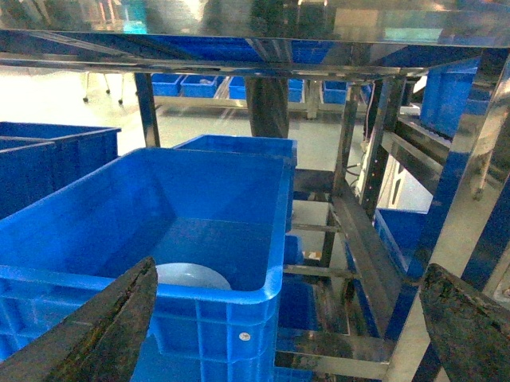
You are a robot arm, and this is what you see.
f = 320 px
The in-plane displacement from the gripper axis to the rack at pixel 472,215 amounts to 18.0 cm to the right and 8.6 cm down.
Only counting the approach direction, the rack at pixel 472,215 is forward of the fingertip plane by 16.7 cm.
